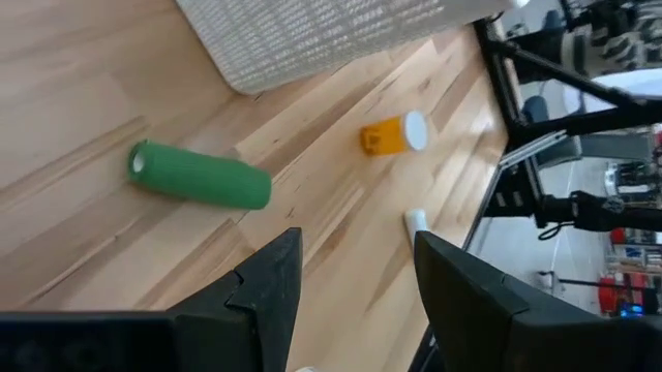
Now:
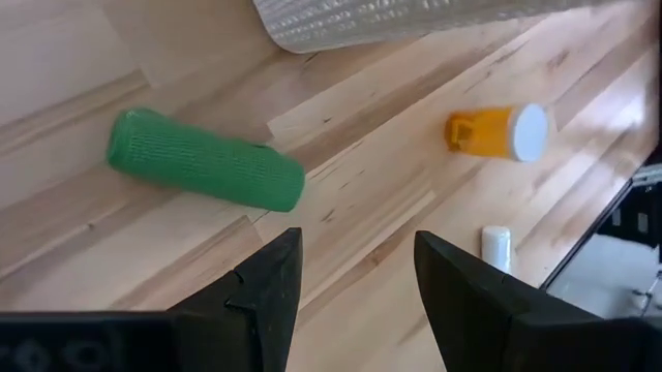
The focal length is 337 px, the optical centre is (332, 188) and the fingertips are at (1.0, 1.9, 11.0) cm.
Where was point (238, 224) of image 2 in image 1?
[226, 225]
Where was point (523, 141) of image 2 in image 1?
[414, 135]
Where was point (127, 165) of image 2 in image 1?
[151, 180]
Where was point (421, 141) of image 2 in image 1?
[345, 149]
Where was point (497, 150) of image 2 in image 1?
[398, 147]
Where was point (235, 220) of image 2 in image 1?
[223, 222]
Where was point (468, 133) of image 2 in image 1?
[376, 141]
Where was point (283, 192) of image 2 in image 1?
[258, 195]
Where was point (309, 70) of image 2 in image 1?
[258, 106]
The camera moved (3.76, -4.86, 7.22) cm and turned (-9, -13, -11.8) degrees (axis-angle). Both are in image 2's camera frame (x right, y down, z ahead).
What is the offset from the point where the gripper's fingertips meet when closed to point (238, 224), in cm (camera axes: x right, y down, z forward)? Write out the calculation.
In image 1: (226, 225)
Lens distortion: small
Without the rotation = (226, 225) rotated by (9, 13, 11.8) degrees = (306, 158)
Shift in x = 306 - 238 = 68 px
Pixels from centre = 306 - 332 = -26 px
Depth = (focal length * move right - pixels from centre * move ahead) / shift = (337 * 3.76 - (-26) * 7.22) / 68 = (1267.12 - (-187.72)) / 68 = 1454.84 / 68 = 21.4 cm
Right of the camera = (x - centre x) * depth / focal length = (238 - 332) * 21.4 / 337 = -6.0 cm
Down from the camera = (y - centre y) * depth / focal length = (224 - 188) * 21.4 / 337 = 2.3 cm
From the fingertips = (right, down, depth) - fingertips = (-6.0, 2.3, 21.4) - (1.0, 1.9, 11.0) = (-7.0, 0.4, 10.4) cm
Would closing now pinch that exact spot? no
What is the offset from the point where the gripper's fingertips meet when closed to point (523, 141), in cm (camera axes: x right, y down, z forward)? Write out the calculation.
In image 1: (414, 135)
Lens distortion: small
Without the rotation = (414, 135) rotated by (9, 13, 11.8) degrees = (522, 101)
Shift in y = 101 - 141 = -40 px
Pixels from centre = 101 - 188 = -87 px
Depth = (focal length * move down - pixels from centre * move ahead) / shift = (337 * (-4.86) - (-87) * 7.22) / (-40) = (-1637.82 - (-628.14)) / (-40) = -1009.68 / (-40) = 25.2 cm
Right of the camera = (x - centre x) * depth / focal length = (523 - 332) * 25.2 / 337 = 14.3 cm
Down from the camera = (y - centre y) * depth / focal length = (141 - 188) * 25.2 / 337 = -3.5 cm
From the fingertips = (right, down, depth) - fingertips = (14.3, -3.5, 25.2) - (1.0, 1.9, 11.0) = (13.3, -5.4, 14.2) cm
Would closing now pinch that exact spot? no
